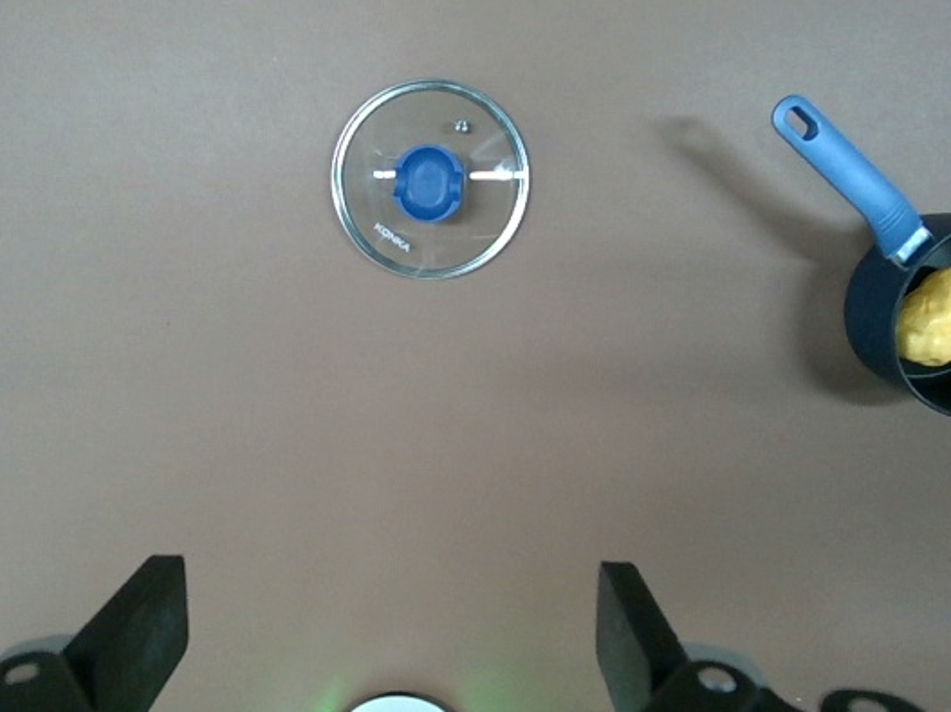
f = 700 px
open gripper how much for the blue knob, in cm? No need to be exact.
5 centimetres
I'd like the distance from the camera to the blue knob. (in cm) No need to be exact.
It's 56 centimetres away.
